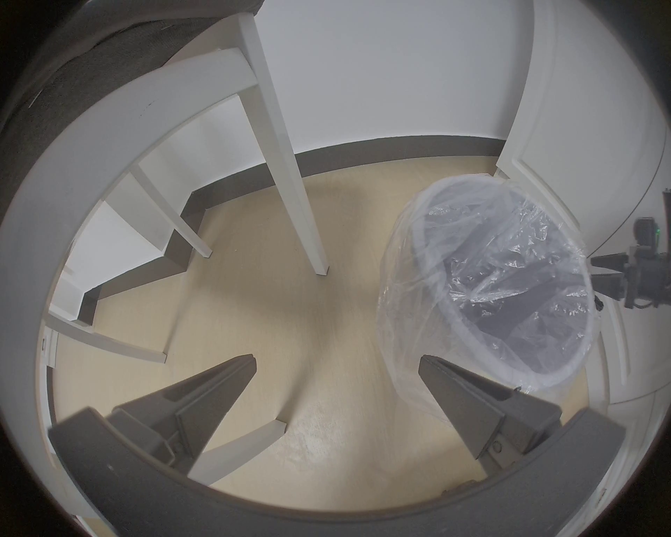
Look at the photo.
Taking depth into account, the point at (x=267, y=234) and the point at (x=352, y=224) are 0.24 meters apart.
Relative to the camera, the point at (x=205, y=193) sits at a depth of 0.54 meters.
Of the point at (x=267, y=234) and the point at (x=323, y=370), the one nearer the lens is the point at (x=323, y=370).
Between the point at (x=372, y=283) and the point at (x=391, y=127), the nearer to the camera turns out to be the point at (x=372, y=283).
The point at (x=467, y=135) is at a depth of 0.51 meters.
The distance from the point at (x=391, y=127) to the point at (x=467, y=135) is 0.35 meters.
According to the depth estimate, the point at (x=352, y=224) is 0.47 meters from the camera.
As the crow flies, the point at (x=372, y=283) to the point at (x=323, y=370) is 0.20 meters.
